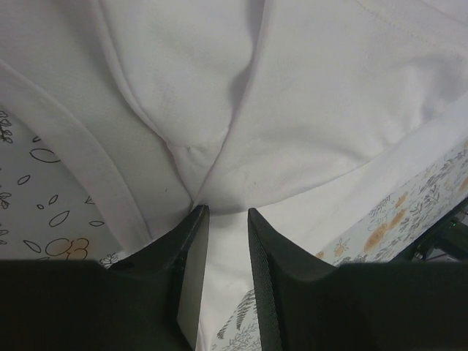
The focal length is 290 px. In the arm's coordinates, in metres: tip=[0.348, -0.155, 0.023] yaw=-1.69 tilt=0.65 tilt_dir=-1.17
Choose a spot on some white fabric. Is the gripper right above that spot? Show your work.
White fabric: pixel (178, 105)
Where the gripper would land: (220, 208)
Error right in the picture: about -0.018 m
Error up in the picture: about 0.059 m
Picture right, in the arm's axes = (cos(yaw), sin(yaw)) = (cos(-1.69), sin(-1.69)) = (-0.119, -0.993)
Picture up, in the arm's axes = (-sin(yaw), cos(yaw)) = (0.993, -0.119)
Move = error right * picture right + error up * picture up = -0.018 * (-0.119, -0.993) + 0.059 * (0.993, -0.119) = (0.061, 0.011) m
New position = tip + move = (0.348, -0.155) + (0.061, 0.011) = (0.409, -0.144) m
Distance to move = sqrt(0.061^2 + 0.011^2) = 0.062 m
Lined up (within 0.02 m)? 0.062 >= 0.02, so no
